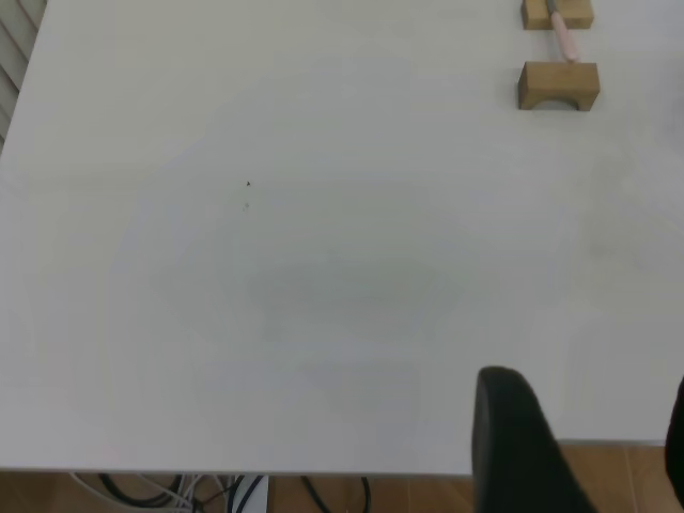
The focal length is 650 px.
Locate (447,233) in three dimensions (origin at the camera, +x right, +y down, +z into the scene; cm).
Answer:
(8.0, -2.5, 53.2)

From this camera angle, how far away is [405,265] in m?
0.520

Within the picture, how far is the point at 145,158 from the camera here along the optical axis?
0.569m

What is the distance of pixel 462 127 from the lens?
0.575m

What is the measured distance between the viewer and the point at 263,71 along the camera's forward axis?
0.607m

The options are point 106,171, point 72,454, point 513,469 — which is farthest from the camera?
point 106,171

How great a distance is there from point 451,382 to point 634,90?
32.0cm

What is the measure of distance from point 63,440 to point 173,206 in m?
0.199

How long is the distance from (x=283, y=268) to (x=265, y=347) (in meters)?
0.067

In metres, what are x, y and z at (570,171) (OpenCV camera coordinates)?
(0.186, -0.078, 0.554)

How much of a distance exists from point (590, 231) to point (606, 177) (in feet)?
0.178

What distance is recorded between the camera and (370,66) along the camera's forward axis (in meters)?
0.607

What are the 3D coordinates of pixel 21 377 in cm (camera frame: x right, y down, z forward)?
(-24.2, 8.4, 48.9)

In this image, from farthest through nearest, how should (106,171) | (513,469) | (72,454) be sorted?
(106,171) > (72,454) > (513,469)

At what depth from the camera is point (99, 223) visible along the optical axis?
542mm

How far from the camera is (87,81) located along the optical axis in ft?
1.989

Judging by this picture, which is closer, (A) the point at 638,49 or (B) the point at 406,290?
(B) the point at 406,290

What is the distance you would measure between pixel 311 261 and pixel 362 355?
88mm

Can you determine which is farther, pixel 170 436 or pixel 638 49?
pixel 638 49

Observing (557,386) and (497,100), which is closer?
(557,386)

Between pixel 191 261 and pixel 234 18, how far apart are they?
0.851 feet

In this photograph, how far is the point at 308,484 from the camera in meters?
1.400

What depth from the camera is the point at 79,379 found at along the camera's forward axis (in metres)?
0.487
